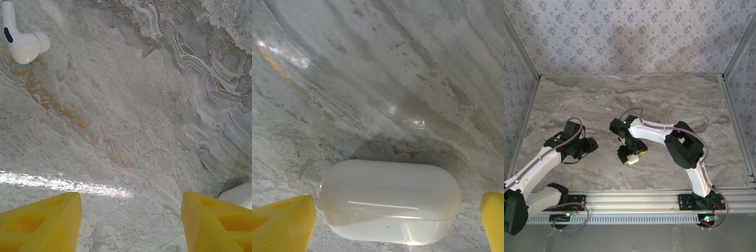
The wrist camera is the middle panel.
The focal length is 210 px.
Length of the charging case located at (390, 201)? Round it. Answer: 0.06 m
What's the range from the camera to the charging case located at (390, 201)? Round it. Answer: 0.08 m
